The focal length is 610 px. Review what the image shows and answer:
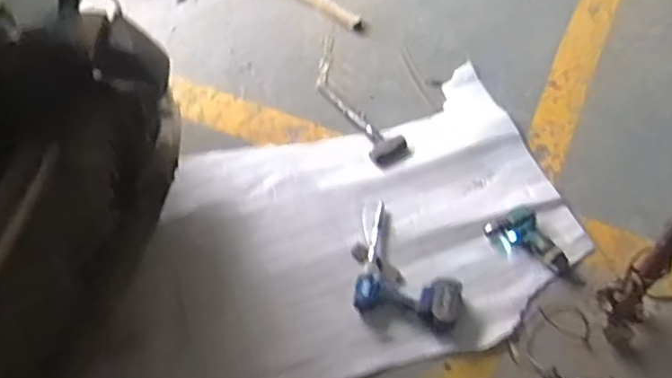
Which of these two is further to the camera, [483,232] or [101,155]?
[483,232]

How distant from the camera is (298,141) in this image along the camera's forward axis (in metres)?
1.78

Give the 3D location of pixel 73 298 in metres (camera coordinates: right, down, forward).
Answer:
(-0.512, 0.214, 1.181)

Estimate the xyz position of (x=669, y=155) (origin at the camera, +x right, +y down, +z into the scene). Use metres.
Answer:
(0.995, -0.099, 1.852)

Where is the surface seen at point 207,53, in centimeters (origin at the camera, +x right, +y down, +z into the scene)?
(-42.6, -44.8, 202.4)

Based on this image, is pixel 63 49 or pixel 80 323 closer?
pixel 63 49

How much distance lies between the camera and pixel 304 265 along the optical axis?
1.63m

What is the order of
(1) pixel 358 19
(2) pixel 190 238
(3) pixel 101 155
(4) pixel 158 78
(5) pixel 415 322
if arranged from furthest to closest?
(1) pixel 358 19, (2) pixel 190 238, (5) pixel 415 322, (4) pixel 158 78, (3) pixel 101 155

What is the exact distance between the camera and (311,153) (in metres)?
1.76

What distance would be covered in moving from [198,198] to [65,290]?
22.83 inches

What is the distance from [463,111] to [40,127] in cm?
117.0

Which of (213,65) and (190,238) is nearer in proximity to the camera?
(190,238)

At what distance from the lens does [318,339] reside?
1.56 meters

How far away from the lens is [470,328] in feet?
4.83

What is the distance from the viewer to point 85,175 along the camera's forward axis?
1.12m

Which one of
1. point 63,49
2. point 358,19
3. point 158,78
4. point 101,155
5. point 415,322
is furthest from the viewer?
point 358,19

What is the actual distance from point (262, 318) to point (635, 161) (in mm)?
1195

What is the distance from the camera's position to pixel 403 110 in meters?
1.83

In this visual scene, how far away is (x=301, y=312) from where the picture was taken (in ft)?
5.19

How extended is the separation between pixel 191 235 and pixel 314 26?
2.658ft

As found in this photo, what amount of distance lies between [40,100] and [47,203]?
0.19 metres

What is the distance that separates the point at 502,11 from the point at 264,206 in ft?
3.13

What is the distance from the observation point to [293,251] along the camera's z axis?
1.64 m
